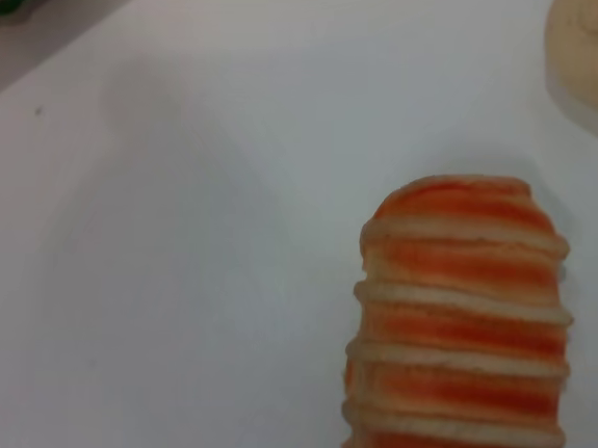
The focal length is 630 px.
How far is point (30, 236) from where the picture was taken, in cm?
Roughly 24 cm.
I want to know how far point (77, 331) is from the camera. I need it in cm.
23 cm.
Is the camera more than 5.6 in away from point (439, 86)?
yes
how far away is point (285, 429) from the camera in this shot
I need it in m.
Roughly 0.21 m.
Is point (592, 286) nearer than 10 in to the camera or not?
yes
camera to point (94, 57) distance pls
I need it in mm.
That's 257 mm.
